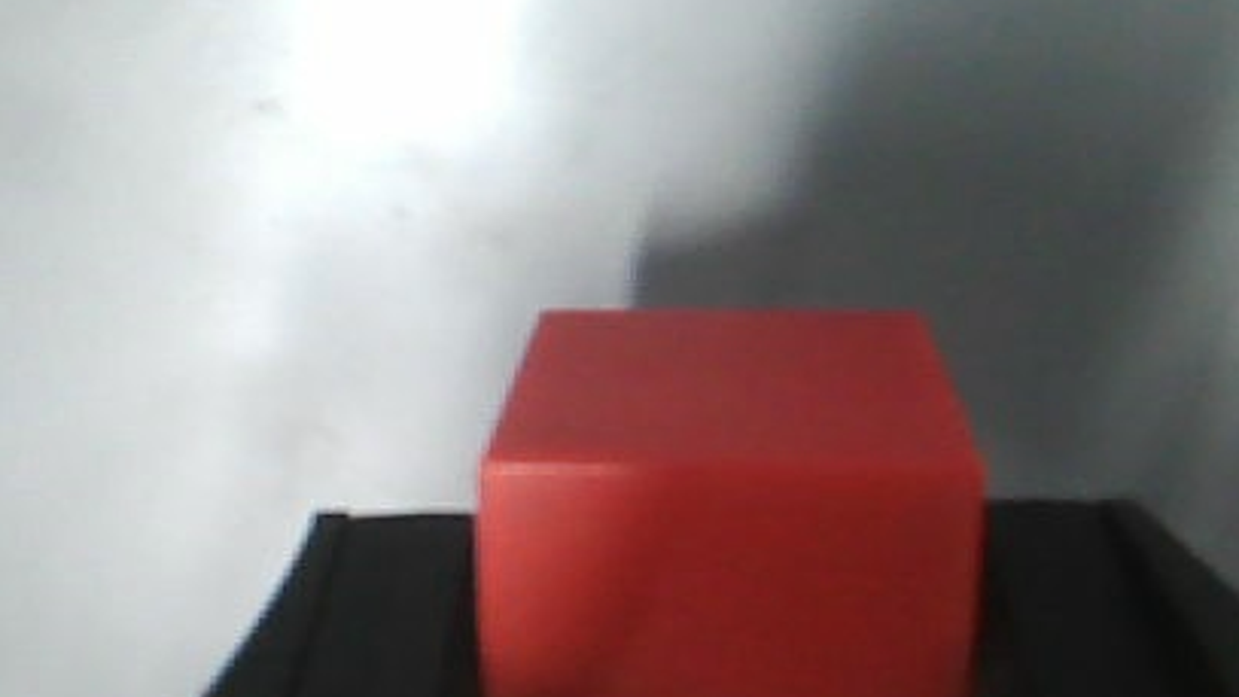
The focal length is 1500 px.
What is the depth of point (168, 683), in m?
0.19
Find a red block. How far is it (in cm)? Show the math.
Position in the image: (732, 500)
Opposite edges: (478, 602), (974, 608)
Size in pixels = √((974 − 478)² + (608 − 602)²) = 496 px
Actual size ≈ 3.3 cm
Depth = focal length × actual size ÷ size in pixels = 1500 × 3.3 ÷ 496 = 10.0 cm
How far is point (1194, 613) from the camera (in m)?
0.10
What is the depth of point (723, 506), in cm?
9.7
